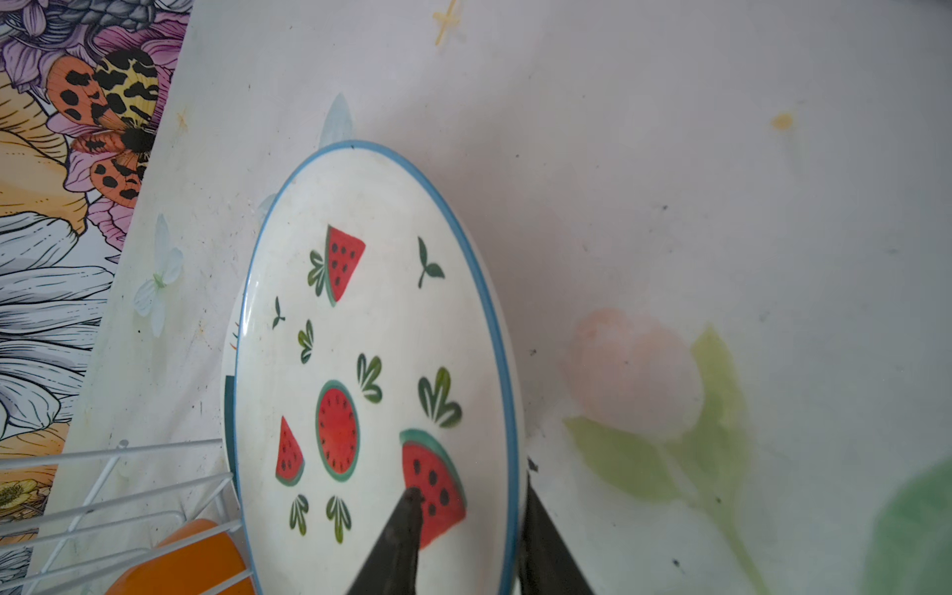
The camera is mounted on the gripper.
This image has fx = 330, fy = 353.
Is the white butterfly motif seen at [150, 296] located up or down from the watermelon-print plate seen at [378, 403], as seen in the picture? Return JSON.
Answer: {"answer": "up"}
would the watermelon-print plate seen at [378, 403] travel farther from the camera or closer to it on its way to the white butterfly motif seen at [150, 296]? Return JSON.
Answer: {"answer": "farther"}
Which horizontal direction in the frame leads the white butterfly motif seen at [150, 296] to the watermelon-print plate seen at [378, 403]? Return JSON.
Answer: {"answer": "right"}
